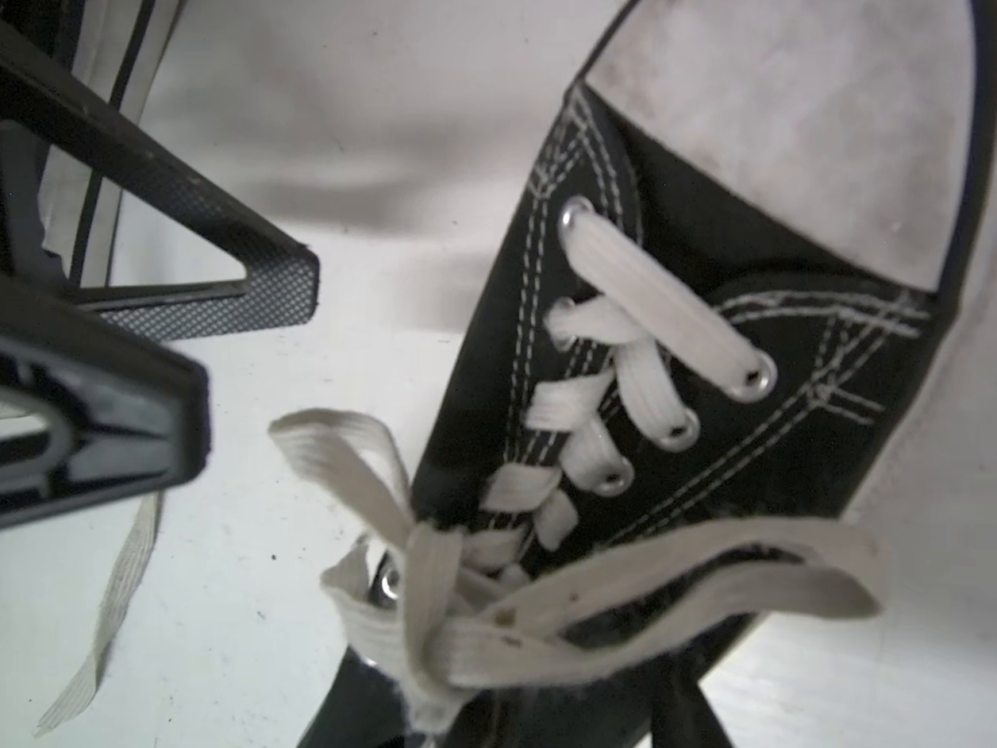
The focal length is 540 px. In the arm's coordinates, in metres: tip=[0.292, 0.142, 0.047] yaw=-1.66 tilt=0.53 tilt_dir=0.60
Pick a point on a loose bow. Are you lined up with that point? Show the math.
Loose bow: pixel (433, 622)
Going straight down, the gripper lands at: (635, 590)
Offset right in the picture: about -0.015 m
Offset up in the picture: about 0.019 m (measured in the arm's xy plane; from this camera angle, the point appears below the landing spot)
Picture right, in the arm's axes = (cos(yaw), sin(yaw)) = (cos(-1.66), sin(-1.66)) = (-0.089, -0.996)
Picture up, in the arm's axes = (-sin(yaw), cos(yaw)) = (0.996, -0.089)
Move = offset right * picture right + offset up * picture up = -0.015 * (-0.089, -0.996) + 0.019 * (0.996, -0.089) = (0.020, 0.013) m
New position = tip + move = (0.292, 0.142) + (0.020, 0.013) = (0.312, 0.155) m
Length of the move = sqrt(0.020^2 + 0.013^2) = 0.024 m
Lined up (within 0.02 m)? 0.024 >= 0.02, so no
